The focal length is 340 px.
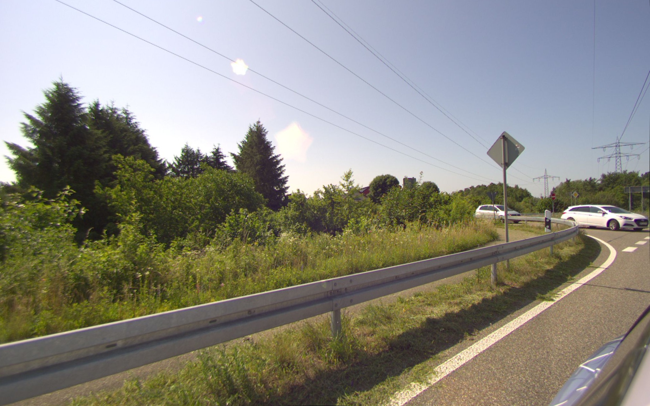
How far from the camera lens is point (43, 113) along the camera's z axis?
2470cm

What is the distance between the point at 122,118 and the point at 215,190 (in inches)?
876

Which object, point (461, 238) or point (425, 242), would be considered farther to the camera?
point (461, 238)

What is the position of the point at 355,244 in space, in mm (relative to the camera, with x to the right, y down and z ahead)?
(915, 1168, 8924)

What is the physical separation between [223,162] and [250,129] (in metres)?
25.0

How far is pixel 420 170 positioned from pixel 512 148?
479 inches

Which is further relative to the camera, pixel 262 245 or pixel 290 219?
pixel 290 219

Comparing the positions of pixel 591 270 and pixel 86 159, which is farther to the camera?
pixel 86 159

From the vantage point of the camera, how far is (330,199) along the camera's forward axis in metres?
23.3

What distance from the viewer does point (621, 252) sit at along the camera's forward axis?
33.0 feet

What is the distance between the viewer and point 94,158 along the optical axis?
85.8 ft

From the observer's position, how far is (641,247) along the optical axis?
11.2 m

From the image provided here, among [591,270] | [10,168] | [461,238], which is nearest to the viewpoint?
[591,270]

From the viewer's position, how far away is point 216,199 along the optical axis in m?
23.2

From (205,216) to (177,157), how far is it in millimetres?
44188

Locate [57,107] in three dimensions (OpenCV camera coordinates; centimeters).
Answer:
(-1983, -663, 2531)

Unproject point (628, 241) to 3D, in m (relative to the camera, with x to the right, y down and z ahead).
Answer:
(12.04, 1.59, 13.15)

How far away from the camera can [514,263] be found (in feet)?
27.3

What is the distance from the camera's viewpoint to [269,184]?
40457 millimetres

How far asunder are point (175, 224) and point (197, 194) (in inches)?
138

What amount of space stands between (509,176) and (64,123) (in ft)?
96.9

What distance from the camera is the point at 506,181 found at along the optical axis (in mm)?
7200

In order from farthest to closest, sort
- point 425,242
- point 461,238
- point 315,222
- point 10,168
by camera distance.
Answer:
1. point 10,168
2. point 315,222
3. point 461,238
4. point 425,242
